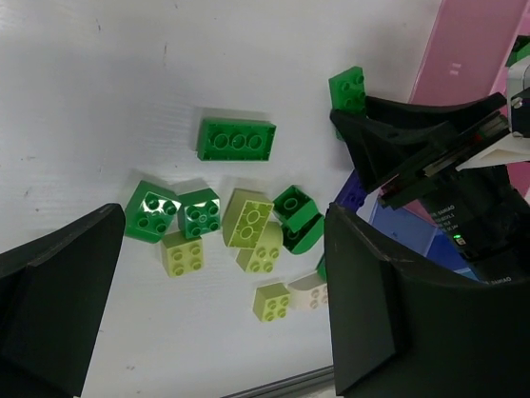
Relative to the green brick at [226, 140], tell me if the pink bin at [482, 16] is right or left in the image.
Right
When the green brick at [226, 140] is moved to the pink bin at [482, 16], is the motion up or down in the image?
Up
